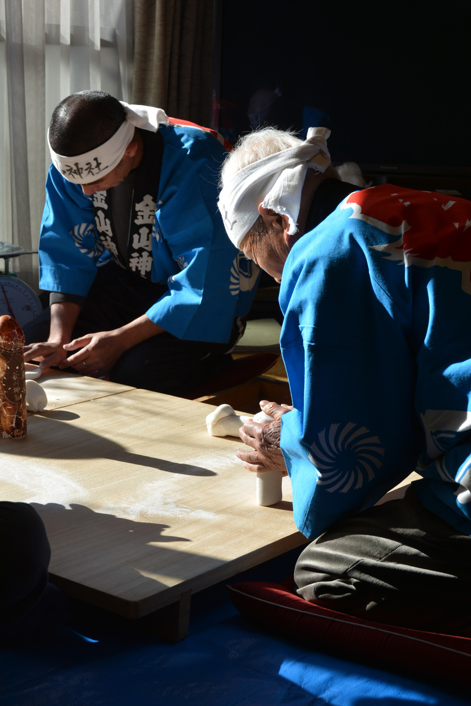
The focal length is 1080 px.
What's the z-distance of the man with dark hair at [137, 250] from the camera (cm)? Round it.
255 centimetres
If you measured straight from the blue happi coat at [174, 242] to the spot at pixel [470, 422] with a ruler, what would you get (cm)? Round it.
118 centimetres
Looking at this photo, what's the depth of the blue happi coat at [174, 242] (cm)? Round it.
245 centimetres
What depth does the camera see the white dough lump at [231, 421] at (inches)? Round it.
75 inches
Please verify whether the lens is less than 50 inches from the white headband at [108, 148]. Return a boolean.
False
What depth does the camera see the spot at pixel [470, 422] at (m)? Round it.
1.41 metres
